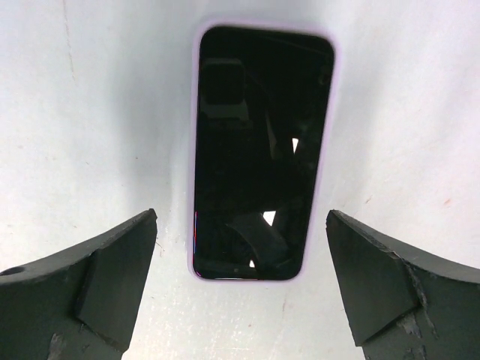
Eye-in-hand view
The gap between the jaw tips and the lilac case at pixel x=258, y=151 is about 0.040 metres.
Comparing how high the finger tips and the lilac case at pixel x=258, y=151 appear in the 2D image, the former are lower.
